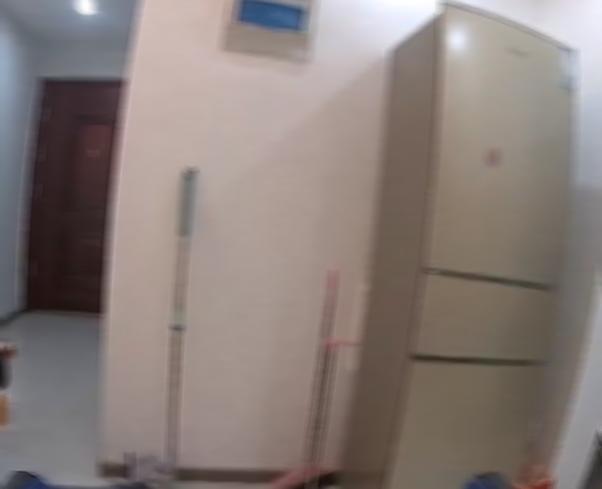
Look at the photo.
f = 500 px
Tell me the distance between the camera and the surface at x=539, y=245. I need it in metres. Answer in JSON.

{"estimate_m": 1.41}

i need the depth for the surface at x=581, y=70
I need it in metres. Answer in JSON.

{"estimate_m": 1.71}

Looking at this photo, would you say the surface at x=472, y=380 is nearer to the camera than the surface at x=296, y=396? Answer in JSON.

{"estimate": true}

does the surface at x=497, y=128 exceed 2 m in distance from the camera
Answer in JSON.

{"estimate": false}

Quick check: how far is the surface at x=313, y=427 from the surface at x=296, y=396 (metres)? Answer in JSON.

{"estimate_m": 0.22}

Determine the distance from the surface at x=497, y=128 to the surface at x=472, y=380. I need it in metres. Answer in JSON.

{"estimate_m": 0.76}

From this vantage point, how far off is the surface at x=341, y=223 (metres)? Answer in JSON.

{"estimate_m": 1.79}

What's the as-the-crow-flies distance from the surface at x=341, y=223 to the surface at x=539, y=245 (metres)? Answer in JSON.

{"estimate_m": 0.70}

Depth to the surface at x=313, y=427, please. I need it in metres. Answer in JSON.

{"estimate_m": 1.57}

